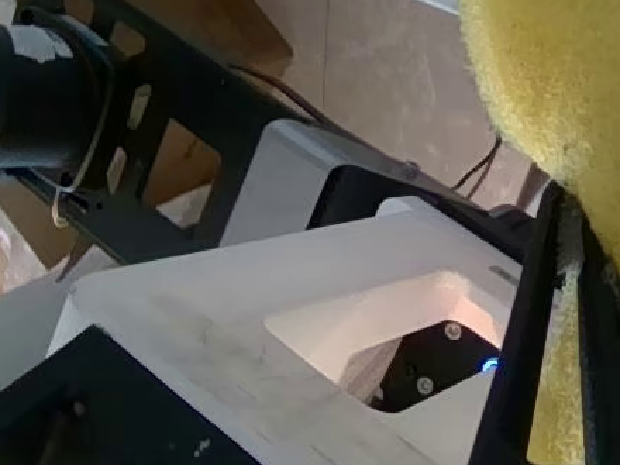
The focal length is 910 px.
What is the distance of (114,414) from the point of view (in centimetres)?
27.9

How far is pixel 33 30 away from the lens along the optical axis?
23.39 inches

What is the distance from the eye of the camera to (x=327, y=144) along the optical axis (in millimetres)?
522

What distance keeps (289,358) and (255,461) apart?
0.06 metres

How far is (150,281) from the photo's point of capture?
1.066 feet

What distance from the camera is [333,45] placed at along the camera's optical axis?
1.66 m

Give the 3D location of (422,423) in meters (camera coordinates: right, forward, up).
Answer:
(0.037, 0.302, -0.063)

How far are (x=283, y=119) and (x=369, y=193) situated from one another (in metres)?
0.07

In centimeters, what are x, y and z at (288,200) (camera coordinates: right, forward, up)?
(-0.9, 53.5, 1.8)

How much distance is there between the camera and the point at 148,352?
288 mm

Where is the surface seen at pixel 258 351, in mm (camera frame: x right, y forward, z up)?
(-15, 308, -38)

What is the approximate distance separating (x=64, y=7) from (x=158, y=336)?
0.39 metres

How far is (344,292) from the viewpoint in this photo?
14.61 inches

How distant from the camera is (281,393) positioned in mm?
291

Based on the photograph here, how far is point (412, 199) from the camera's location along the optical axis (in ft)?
1.66
